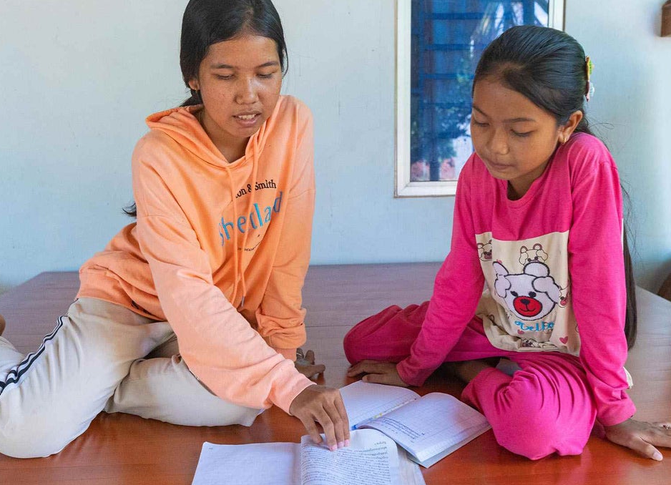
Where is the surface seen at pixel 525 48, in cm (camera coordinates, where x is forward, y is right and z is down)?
(115, 33, -34)

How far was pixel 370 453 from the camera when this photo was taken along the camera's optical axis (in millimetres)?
1149

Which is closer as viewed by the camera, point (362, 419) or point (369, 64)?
point (362, 419)

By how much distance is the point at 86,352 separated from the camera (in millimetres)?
1354

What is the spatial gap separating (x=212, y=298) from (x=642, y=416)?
0.91m

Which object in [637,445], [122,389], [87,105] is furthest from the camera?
[87,105]

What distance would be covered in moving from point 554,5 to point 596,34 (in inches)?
7.6

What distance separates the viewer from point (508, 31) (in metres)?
1.19

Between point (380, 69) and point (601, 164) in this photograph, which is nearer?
point (601, 164)

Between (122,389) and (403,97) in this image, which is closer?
(122,389)

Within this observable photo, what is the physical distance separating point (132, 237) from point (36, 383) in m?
0.38

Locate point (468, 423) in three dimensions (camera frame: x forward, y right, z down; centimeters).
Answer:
(131, 27, 36)

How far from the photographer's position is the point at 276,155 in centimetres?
145

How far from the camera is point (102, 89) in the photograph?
233 cm

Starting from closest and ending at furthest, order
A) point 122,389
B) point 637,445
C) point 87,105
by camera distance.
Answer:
point 637,445 < point 122,389 < point 87,105

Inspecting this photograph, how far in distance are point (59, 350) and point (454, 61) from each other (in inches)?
66.6

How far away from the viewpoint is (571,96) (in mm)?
1178

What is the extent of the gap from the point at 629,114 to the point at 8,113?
2.27m

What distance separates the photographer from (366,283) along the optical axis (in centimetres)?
231

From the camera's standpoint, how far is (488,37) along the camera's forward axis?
2403 mm

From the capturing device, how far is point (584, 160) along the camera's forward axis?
1.20 meters

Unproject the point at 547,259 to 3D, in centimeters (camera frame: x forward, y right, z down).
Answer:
(127, 41, 3)

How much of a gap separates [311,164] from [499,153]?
0.55 meters
